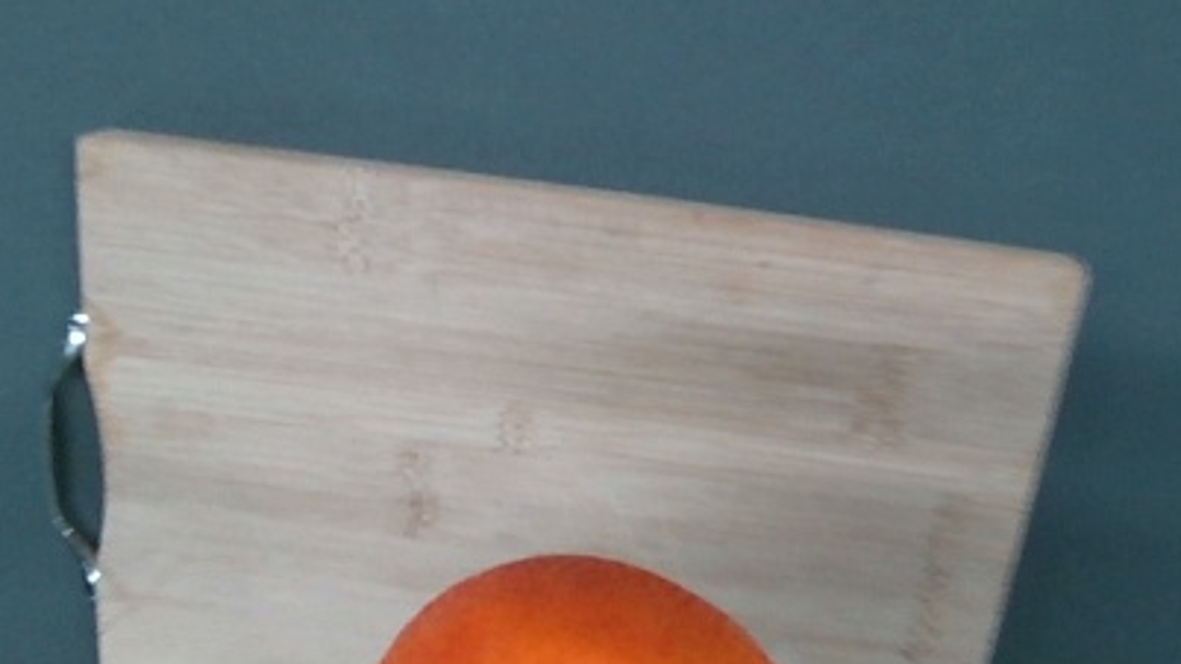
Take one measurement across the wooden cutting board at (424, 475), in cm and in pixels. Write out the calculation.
Actual size ≈ 32.8 cm
Edge pixels: (101, 437), (1014, 546)
Apparent size = √((1014 − 101)² + (546 − 437)²) = 919 px
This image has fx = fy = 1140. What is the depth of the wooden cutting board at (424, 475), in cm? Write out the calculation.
Distance from the camera = focal length × actual size / apparent size = 1140 × 32.8 / 919 = 40.7 cm
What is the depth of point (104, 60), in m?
0.37
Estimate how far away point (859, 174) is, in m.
0.38
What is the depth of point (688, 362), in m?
0.39
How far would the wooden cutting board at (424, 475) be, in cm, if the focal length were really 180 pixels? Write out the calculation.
Distance from the camera = focal length × actual size / apparent size = 180 × 32.8 / 919 = 6.4 cm
